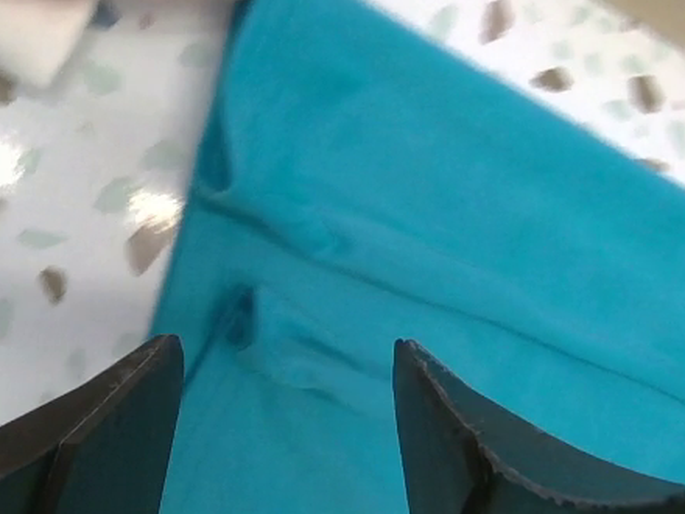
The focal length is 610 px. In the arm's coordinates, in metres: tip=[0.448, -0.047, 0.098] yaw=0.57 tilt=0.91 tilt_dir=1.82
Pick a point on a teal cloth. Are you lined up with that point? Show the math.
Teal cloth: pixel (383, 195)
Spot straight below the gripper: (209, 318)
Offset right in the image ≈ 0.069 m
Offset up in the image ≈ 0.048 m
Image right, in the arm's axes = (cos(yaw), sin(yaw)) = (cos(0.57), sin(0.57)) = (0.842, 0.540)
Image up, in the arm's axes = (-sin(yaw), cos(yaw)) = (-0.540, 0.842)
Move = offset right × image right + offset up × image up = 0.069 × (0.842, 0.540) + 0.048 × (-0.540, 0.842) = (0.032, 0.078) m
Target = tip + move = (0.448, -0.047) + (0.032, 0.078) = (0.480, 0.031) m
Distance to move = √(0.032² + 0.078²) = 0.084 m
Lined up (within 0.02 m)? 0.084 ≥ 0.02, so no
